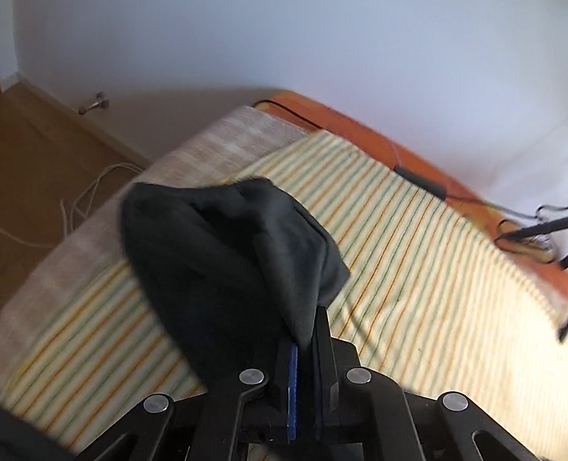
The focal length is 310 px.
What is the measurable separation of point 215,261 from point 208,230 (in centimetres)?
1.8

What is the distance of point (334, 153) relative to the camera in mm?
324

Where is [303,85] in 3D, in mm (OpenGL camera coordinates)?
(26, 208, -406)

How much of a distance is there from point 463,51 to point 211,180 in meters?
0.32

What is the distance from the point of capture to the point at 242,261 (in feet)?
0.48

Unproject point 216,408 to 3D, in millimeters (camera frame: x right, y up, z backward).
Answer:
(-18, -44, -66)

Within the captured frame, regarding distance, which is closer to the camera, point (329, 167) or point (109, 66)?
point (329, 167)

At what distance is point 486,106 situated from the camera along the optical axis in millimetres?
295

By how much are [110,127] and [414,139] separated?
2.417ft

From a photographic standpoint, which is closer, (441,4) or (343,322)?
(343,322)

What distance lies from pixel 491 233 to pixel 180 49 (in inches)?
22.20

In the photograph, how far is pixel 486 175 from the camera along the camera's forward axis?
349 mm

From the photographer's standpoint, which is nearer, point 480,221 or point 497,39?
point 497,39

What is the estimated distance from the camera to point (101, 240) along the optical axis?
209mm

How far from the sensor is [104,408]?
139mm

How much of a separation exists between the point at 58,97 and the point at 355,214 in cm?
103.9

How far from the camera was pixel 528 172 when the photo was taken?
310mm

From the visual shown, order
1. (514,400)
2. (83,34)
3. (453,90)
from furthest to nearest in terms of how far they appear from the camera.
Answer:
(83,34), (453,90), (514,400)

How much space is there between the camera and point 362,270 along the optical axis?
24.0 centimetres

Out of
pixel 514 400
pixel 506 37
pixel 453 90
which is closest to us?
pixel 514 400

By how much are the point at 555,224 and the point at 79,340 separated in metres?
0.49

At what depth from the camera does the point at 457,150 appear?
0.35 meters

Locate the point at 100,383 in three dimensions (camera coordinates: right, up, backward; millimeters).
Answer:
(-115, -93, -147)
